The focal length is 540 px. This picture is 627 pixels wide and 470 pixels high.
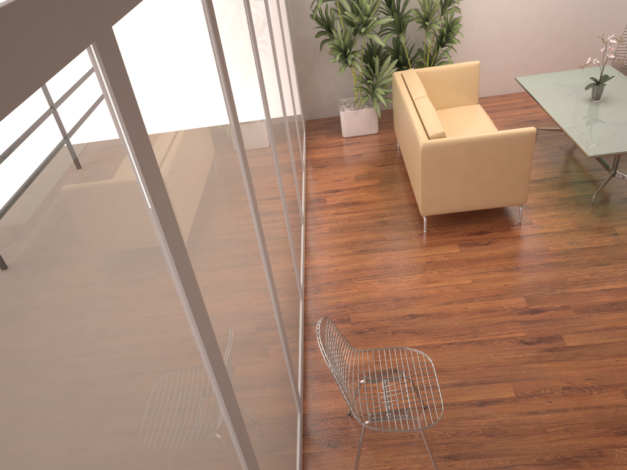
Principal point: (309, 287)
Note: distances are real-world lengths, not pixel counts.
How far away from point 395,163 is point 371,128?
0.83m

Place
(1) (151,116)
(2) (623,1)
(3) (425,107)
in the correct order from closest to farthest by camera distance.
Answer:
(1) (151,116) < (3) (425,107) < (2) (623,1)

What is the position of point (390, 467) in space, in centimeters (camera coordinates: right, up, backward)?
(43, -96, -288)

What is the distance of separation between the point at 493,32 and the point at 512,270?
143 inches

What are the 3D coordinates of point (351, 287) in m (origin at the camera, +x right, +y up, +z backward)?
(0.32, 0.00, -4.11)

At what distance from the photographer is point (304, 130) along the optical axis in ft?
20.5

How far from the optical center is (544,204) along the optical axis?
4659 millimetres

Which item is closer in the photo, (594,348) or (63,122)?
(63,122)

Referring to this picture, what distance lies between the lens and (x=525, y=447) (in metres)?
2.87

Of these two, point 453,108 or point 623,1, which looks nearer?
point 453,108

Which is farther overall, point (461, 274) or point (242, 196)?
point (461, 274)

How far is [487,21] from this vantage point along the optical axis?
616 centimetres

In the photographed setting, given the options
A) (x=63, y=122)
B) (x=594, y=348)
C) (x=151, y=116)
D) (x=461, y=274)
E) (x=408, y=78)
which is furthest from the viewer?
(x=408, y=78)

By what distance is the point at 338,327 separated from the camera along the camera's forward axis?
3.79m

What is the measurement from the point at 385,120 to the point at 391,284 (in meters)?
3.19

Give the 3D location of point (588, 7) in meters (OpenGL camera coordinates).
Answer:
(3.13, 3.14, -6.07)

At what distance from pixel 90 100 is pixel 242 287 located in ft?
3.55

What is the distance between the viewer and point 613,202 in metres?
4.53

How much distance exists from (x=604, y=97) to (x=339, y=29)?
260 cm

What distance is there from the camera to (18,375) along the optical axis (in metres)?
0.62

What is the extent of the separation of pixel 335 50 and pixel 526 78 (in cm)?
196

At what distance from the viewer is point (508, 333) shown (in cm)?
353

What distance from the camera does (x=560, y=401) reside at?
10.1 feet
